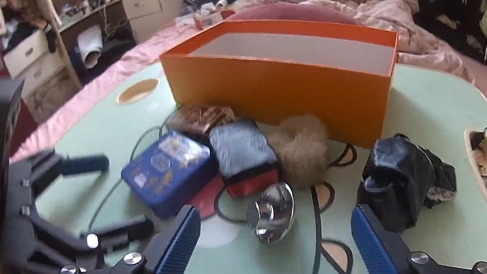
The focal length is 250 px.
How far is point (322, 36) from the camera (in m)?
0.272
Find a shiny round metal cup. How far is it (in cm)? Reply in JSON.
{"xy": [272, 217], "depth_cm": 13.2}
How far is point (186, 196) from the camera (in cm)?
16.6
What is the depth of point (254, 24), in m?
0.301
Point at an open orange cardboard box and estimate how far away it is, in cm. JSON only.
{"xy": [283, 80], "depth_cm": 19.0}
